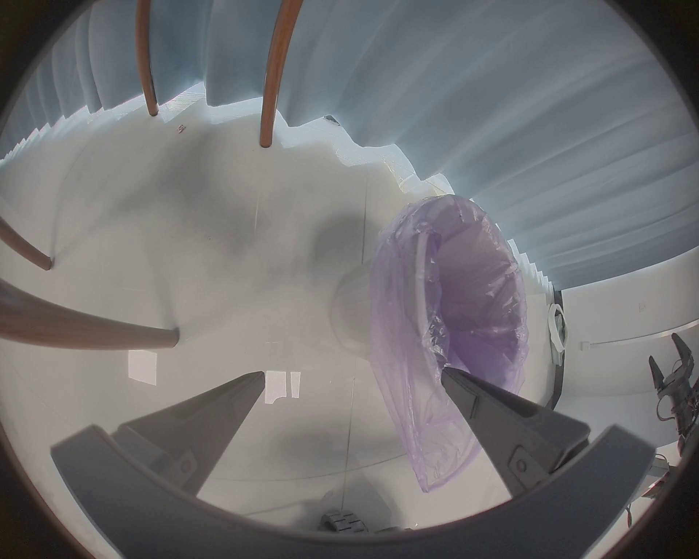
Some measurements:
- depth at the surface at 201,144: 28 centimeters
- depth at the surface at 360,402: 33 centimeters
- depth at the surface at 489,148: 41 centimeters
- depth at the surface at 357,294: 36 centimeters
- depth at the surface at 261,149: 34 centimeters
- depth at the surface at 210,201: 28 centimeters
